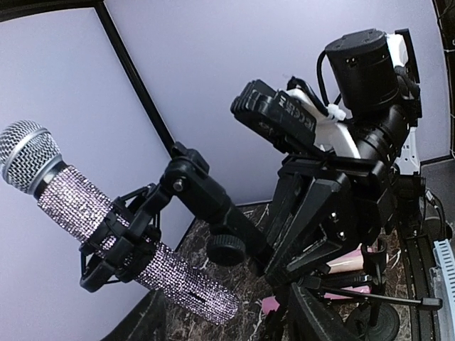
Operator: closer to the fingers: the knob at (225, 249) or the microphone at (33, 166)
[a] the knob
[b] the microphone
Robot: a
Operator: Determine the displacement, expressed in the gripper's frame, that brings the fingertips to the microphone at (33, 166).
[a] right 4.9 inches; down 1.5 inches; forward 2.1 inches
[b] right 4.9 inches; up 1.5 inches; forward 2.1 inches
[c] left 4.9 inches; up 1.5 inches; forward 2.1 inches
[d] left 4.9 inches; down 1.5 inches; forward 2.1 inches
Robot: c
